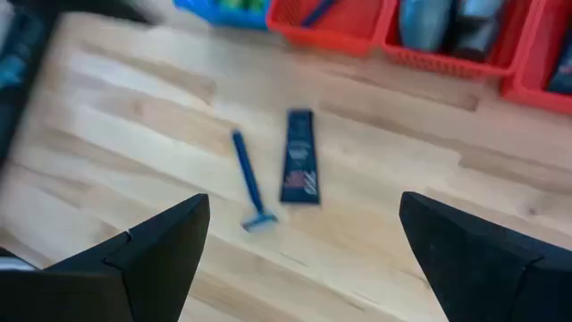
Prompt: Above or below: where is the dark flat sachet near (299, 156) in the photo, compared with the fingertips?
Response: Above.

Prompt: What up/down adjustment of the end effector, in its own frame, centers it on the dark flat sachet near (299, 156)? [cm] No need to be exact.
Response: down by 5

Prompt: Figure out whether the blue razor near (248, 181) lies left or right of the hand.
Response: left

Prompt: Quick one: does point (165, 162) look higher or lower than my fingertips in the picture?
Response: Higher.

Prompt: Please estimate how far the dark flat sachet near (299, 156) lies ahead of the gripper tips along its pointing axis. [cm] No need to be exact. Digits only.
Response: 20

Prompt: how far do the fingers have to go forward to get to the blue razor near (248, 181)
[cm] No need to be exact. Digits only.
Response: 21

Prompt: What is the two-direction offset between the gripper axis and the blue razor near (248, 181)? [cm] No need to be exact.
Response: left by 5, down by 8

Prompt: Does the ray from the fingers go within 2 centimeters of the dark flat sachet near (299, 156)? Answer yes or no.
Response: No.

